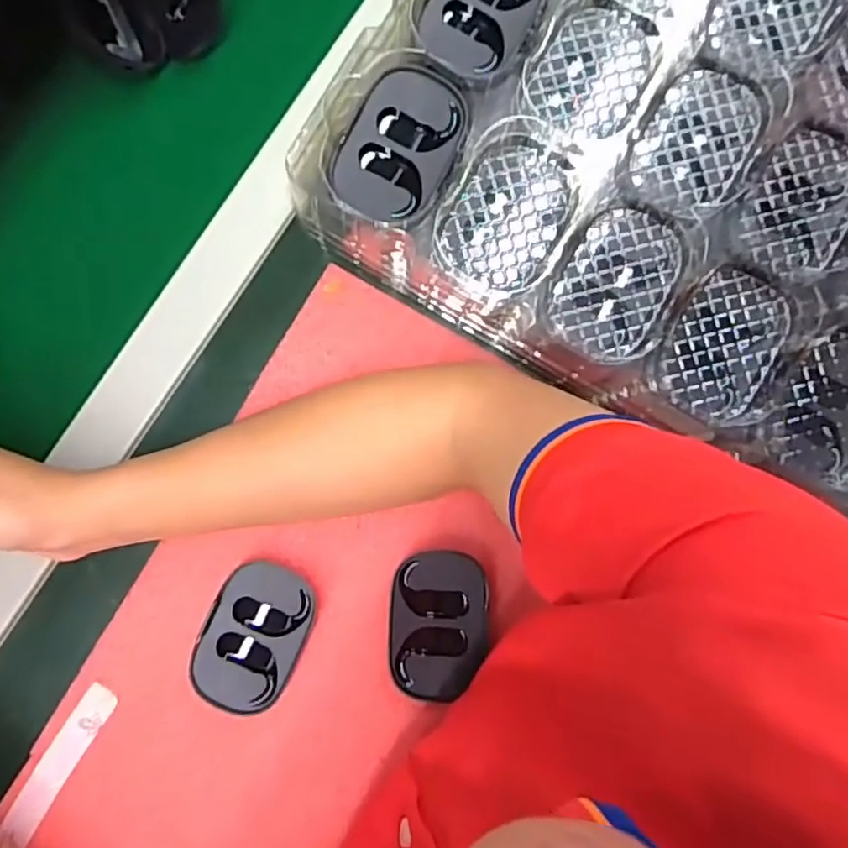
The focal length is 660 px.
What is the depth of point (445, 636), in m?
0.398
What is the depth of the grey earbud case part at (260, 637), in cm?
40.1
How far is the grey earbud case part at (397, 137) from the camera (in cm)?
37.2
